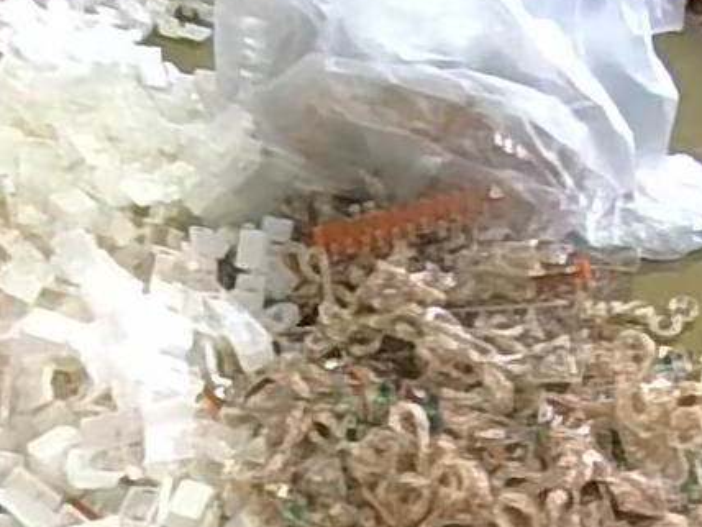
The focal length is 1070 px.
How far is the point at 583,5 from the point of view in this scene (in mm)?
663

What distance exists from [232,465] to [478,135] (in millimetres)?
263

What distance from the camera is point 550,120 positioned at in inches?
26.85

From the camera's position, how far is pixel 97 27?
973mm

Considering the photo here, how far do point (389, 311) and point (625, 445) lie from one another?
16.0 cm

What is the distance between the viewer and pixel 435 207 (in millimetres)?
681

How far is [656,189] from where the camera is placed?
80.0 centimetres

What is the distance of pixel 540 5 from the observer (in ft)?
2.139

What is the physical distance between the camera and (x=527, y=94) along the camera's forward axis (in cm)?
67.5

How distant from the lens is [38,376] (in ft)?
1.919

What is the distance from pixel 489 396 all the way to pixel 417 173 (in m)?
0.182

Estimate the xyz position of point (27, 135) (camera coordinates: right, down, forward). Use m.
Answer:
(-0.190, -0.075, 0.661)

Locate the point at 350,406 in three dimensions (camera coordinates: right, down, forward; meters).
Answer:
(0.000, 0.079, 0.590)

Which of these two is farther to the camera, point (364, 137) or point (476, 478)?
point (364, 137)

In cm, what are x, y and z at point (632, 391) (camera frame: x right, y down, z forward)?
(14.5, 6.6, 53.9)

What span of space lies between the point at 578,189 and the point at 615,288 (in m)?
0.090

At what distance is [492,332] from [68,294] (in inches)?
9.34

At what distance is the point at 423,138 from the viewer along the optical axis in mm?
673

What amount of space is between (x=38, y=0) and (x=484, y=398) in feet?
1.977
